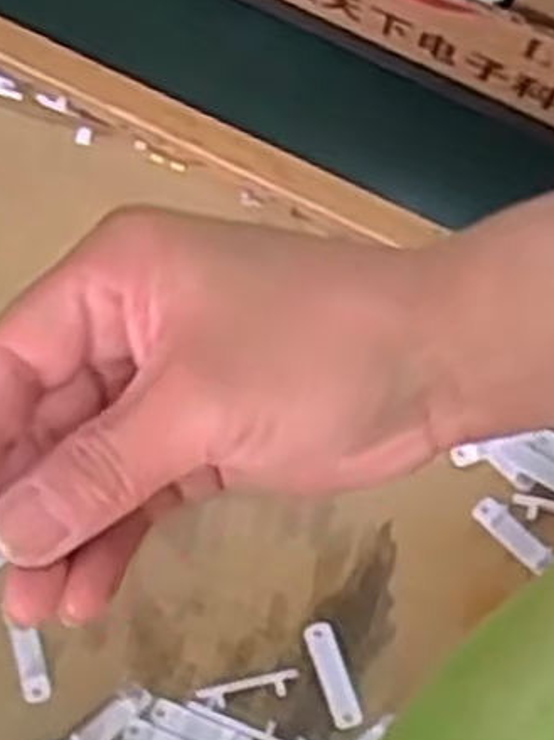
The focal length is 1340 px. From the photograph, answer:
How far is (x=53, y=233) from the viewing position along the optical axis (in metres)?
0.550

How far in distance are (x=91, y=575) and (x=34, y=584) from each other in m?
0.015

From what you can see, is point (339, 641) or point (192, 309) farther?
point (339, 641)

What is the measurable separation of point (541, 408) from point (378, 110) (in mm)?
300

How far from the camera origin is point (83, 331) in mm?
304

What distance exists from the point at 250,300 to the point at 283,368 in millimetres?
16

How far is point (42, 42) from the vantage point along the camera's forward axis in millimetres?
557

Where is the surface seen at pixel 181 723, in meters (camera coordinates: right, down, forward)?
(-0.035, 0.127, 0.489)

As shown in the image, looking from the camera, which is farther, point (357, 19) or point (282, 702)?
point (357, 19)

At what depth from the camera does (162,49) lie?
0.610 meters

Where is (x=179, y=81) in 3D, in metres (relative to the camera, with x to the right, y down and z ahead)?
(-0.045, -0.134, 0.619)

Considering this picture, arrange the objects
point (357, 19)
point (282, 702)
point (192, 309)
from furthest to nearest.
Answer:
point (357, 19) > point (282, 702) > point (192, 309)

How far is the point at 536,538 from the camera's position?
0.524 metres

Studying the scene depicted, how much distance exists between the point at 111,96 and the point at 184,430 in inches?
11.86

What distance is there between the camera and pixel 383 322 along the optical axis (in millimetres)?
291

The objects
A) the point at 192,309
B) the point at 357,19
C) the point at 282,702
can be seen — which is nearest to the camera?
the point at 192,309

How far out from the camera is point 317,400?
28.9cm

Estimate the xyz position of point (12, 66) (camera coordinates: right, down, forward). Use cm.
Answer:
(-11.3, -13.0, 56.3)

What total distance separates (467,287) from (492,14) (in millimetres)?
242

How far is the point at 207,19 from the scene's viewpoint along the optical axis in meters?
0.596

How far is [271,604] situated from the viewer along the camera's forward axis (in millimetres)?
506
